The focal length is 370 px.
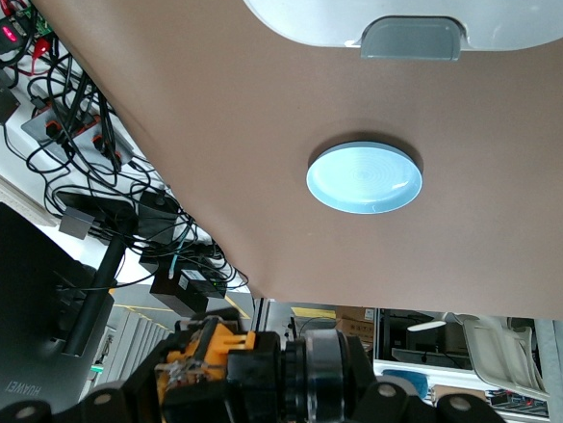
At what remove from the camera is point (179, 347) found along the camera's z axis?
14.0 centimetres

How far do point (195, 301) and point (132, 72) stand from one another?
769mm

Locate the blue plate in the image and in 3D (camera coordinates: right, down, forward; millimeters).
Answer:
[364, 177], at (136, -55, 613)

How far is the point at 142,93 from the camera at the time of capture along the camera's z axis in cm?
53.6

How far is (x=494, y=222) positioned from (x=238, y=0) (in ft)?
1.859

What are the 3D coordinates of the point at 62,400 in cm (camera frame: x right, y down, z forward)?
(-49.3, 42.4, 82.7)

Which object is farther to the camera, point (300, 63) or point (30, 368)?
point (30, 368)

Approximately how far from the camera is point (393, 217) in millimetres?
711

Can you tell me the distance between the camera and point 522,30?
22.6 cm

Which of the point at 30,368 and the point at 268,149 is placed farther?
the point at 30,368

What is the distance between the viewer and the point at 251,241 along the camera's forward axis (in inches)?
35.54

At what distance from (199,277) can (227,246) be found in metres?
0.187

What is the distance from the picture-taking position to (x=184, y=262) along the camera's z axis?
39.42 inches

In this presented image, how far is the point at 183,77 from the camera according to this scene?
1.642 ft

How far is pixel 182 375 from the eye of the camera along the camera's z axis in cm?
12.3

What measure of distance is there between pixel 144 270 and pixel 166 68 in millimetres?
754

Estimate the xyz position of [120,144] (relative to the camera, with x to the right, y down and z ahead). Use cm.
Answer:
(-27.5, -11.5, 63.7)
